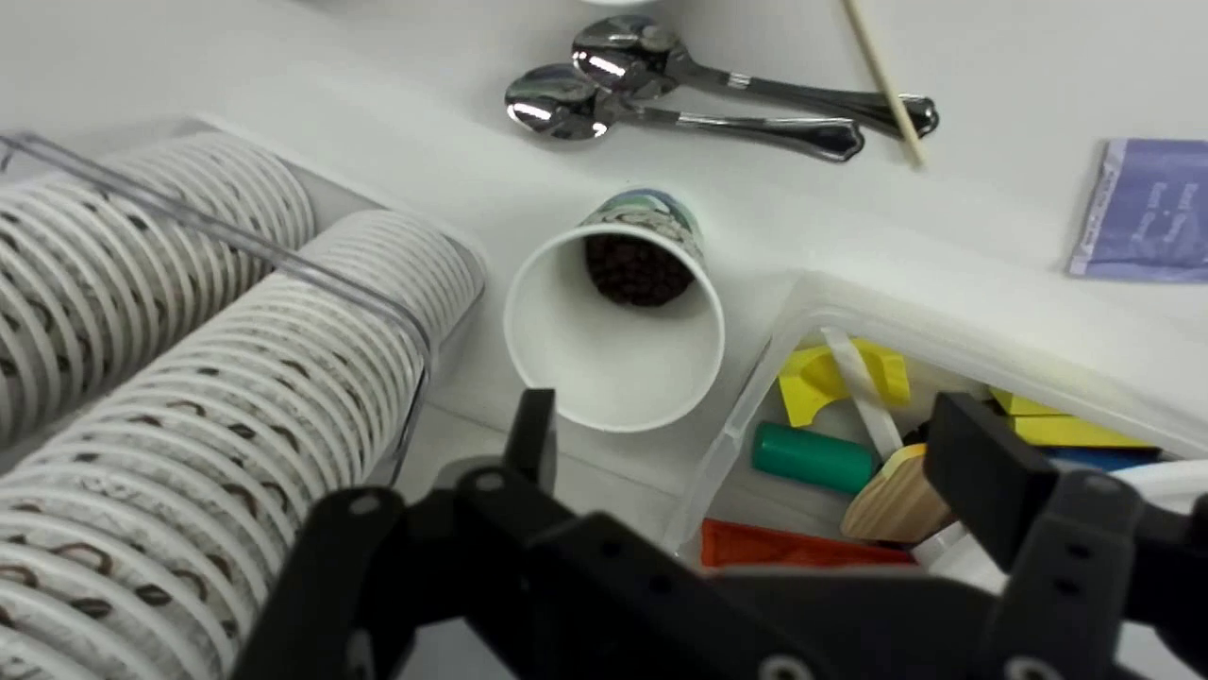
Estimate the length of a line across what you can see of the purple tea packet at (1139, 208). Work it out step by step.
Real span ~ 6.7 cm
Opposite edges: (1138, 279), (1141, 139)
Span in the image = sqrt((1141 - 1138)**2 + (279 - 139)**2) = 140 px
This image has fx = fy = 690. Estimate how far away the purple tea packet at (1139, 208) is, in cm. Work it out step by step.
Depth = focal length * real span / span in the image = 690 * 6.7 / 140 = 33.0 cm
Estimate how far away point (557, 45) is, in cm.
33.2
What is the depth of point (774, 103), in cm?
32.8
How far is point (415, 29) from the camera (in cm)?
34.0
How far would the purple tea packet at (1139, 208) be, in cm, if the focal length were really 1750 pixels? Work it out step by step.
Depth = focal length * real span / span in the image = 1750 * 6.7 / 140 = 83.8 cm
